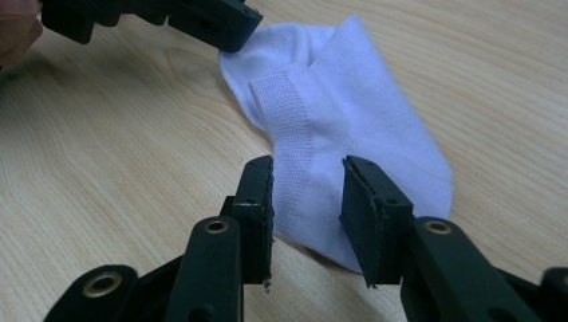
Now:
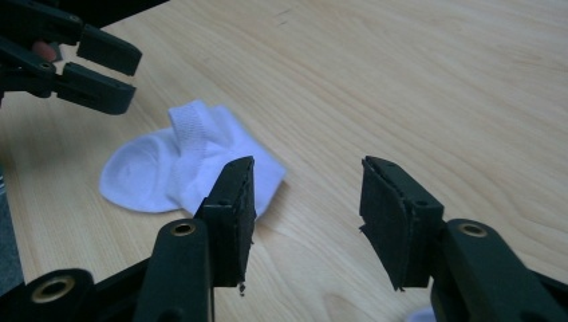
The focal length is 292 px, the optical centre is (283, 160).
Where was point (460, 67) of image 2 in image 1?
out of view
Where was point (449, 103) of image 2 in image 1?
out of view
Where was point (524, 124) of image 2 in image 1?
out of view
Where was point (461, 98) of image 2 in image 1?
out of view
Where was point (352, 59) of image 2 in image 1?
out of view
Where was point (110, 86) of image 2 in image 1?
moved
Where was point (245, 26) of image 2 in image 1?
out of view
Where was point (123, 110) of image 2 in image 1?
moved
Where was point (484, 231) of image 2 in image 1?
on the gripper
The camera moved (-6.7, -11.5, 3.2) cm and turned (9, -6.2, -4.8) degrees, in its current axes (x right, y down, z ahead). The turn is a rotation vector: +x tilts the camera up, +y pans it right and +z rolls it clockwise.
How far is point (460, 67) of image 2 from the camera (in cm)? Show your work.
Same point in image 1: out of view, so can't triangulate
Depth by eye: about 25.8 cm
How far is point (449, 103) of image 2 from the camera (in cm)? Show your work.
Same point in image 1: out of view, so can't triangulate
Depth by eye: about 23.2 cm
